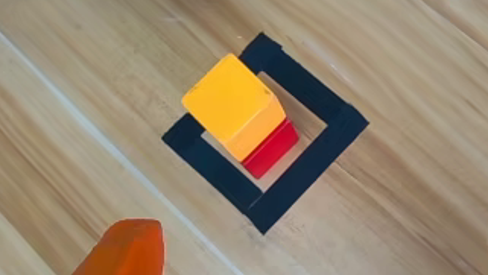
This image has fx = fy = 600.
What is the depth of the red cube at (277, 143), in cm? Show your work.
Actual size ~ 4.1 cm
Endpoints: (248, 171), (295, 128)
Apparent size = sqrt((295 - 248)**2 + (171 - 128)**2) = 64 px
Distance = focal length * actual size / apparent size = 600 * 4.1 / 64 = 38.4 cm
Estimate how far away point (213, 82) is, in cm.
33.0
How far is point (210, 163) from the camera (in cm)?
40.8
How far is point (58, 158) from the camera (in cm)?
42.6
